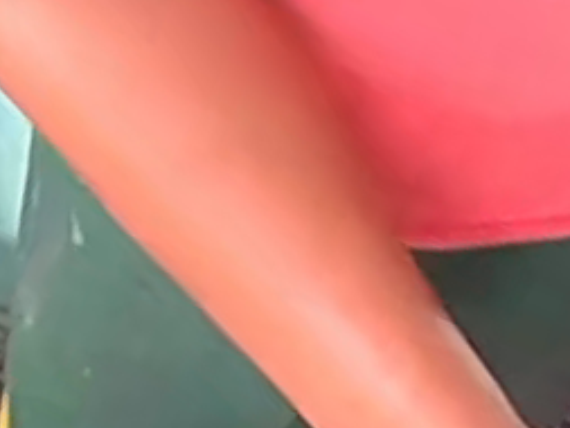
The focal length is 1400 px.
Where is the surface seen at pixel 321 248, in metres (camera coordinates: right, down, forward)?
(0.011, 0.011, 0.448)

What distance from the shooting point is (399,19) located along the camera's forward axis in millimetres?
448

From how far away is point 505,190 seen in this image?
1.899 feet

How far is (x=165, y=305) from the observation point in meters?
0.662

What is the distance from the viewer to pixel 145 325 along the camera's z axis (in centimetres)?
66.7

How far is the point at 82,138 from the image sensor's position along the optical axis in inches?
16.77

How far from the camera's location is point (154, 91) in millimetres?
414

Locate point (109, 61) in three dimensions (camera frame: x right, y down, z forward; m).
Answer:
(-0.052, -0.045, 0.409)

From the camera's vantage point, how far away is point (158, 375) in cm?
68.4

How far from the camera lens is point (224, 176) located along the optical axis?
0.427m

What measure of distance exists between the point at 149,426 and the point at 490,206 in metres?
0.224

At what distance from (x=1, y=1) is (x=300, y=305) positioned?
0.136m

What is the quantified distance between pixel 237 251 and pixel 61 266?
0.748 feet

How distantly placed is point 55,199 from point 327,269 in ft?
0.775

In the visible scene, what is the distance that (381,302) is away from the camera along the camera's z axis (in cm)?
46.3

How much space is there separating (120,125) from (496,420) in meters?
0.168

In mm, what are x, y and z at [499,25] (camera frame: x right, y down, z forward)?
(67, -59, 445)

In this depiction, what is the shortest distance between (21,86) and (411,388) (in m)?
0.164
